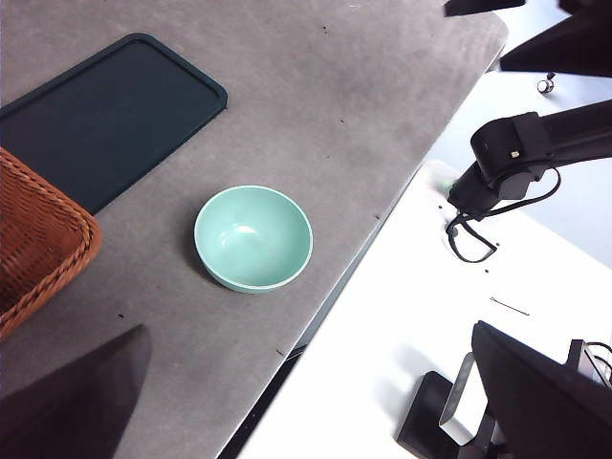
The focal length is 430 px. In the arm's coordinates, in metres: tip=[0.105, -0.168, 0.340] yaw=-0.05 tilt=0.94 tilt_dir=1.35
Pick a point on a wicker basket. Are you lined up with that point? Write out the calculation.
Wicker basket: at (50, 238)
Where the gripper would land if it went straight down: (234, 454)
Gap right in the picture: about -0.192 m
Gap up in the picture: about 0.176 m
Picture right, in the arm's axes = (cos(yaw), sin(yaw)) = (cos(-0.05), sin(-0.05)) = (0.999, -0.050)
Picture up, in the arm's axes = (-sin(yaw), cos(yaw)) = (0.050, 0.999)
Move = gap right * picture right + gap up * picture up = -0.192 * (0.999, -0.050) + 0.176 * (0.050, 0.999) = (-0.183, 0.185) m
Goal = tip + move = (0.105, -0.168) + (-0.183, 0.185) = (-0.078, 0.017) m
Distance to move = sqrt((-0.183)^2 + 0.185^2) = 0.260 m
Lined up (within 0.02 m)? 0.260 >= 0.02, so no
